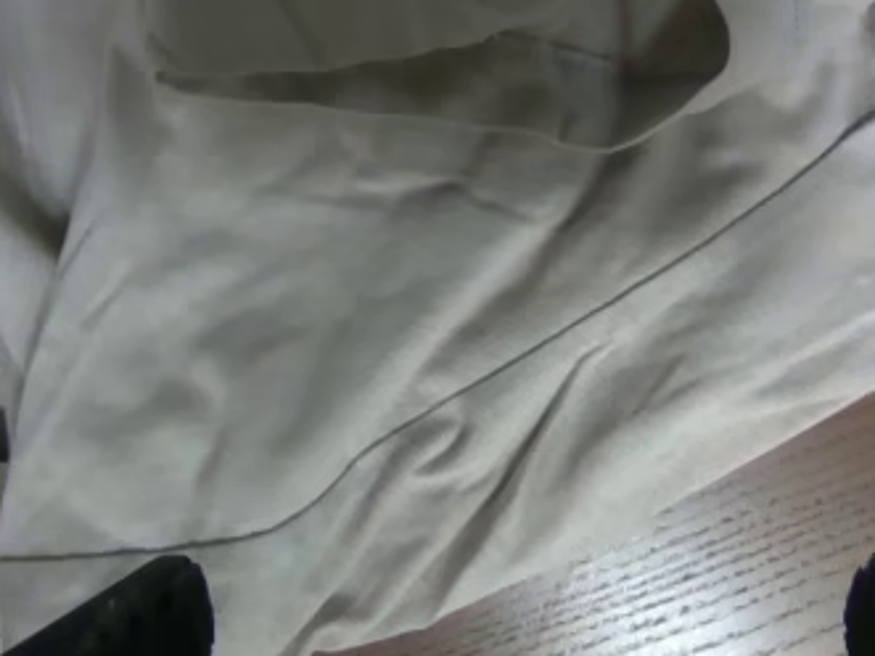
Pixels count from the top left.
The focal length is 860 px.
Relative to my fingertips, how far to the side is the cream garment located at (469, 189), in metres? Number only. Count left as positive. +0.013
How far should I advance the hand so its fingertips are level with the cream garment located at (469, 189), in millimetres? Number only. 110
